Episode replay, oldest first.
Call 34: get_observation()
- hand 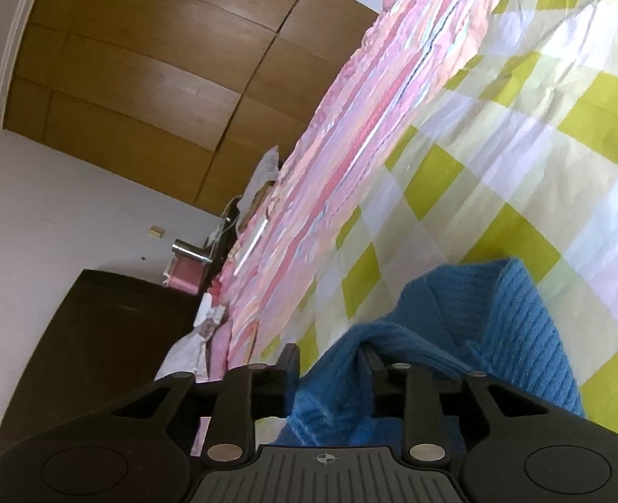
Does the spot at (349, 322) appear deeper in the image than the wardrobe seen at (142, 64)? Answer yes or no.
No.
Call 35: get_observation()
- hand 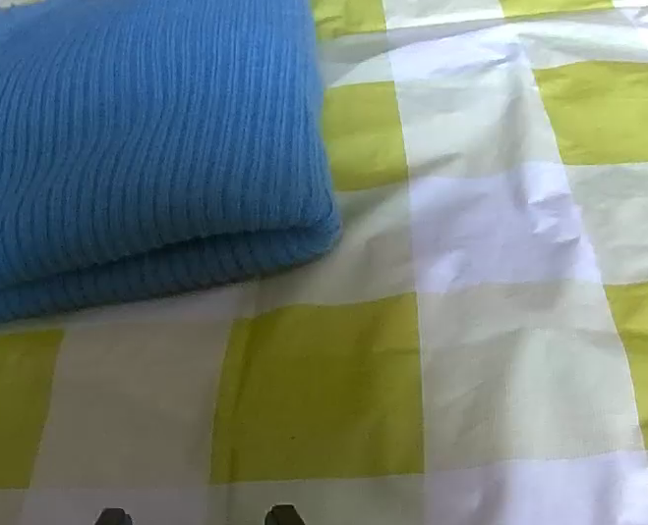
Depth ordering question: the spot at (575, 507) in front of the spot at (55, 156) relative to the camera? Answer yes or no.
Yes.
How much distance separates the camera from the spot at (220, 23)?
0.9 ft.
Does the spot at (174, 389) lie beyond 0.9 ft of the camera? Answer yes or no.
No.
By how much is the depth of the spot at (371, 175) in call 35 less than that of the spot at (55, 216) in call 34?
4.3 ft.
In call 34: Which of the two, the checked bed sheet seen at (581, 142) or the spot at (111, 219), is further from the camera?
The spot at (111, 219).
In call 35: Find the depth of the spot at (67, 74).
0.8 ft.
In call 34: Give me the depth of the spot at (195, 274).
5.2 ft.
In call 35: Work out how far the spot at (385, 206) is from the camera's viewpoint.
0.8 ft.
